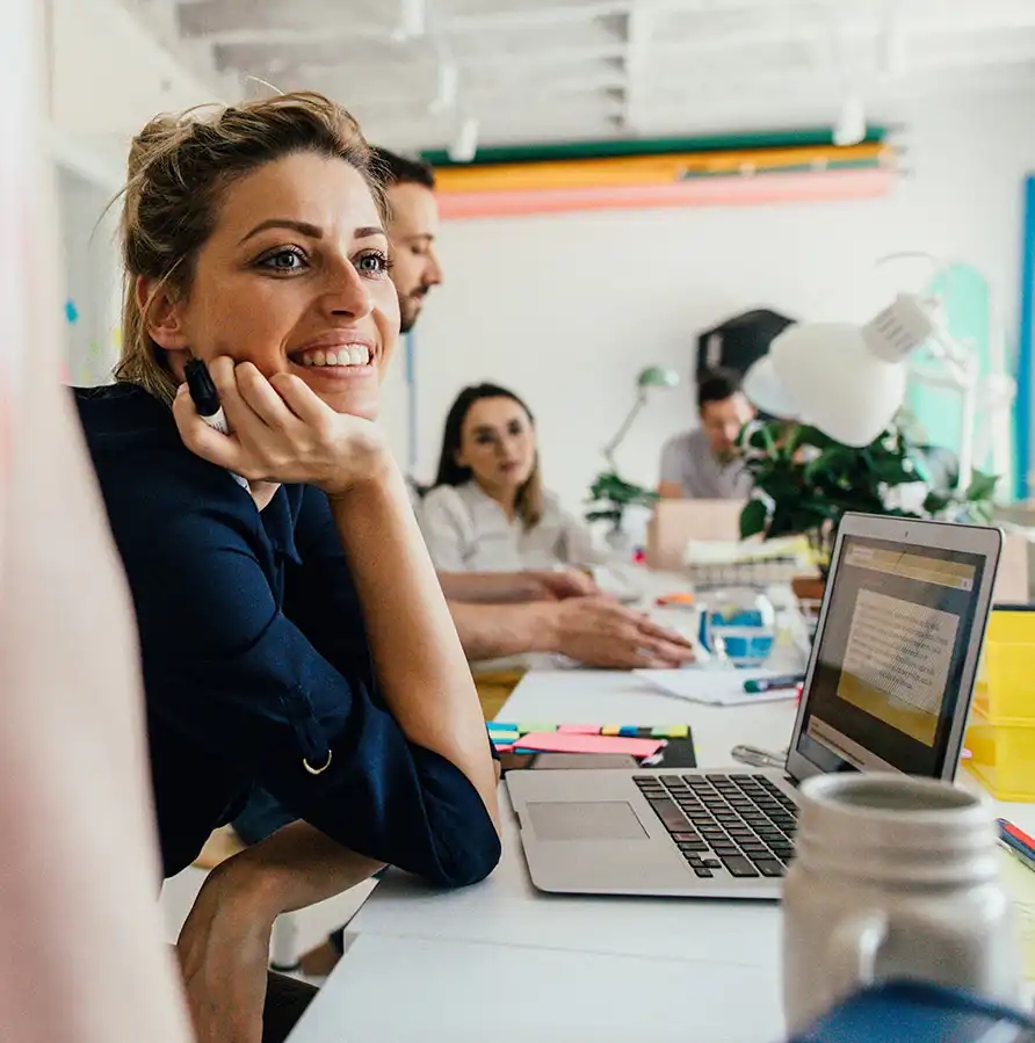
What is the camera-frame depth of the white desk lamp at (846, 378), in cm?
172.2
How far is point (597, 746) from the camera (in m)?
1.301
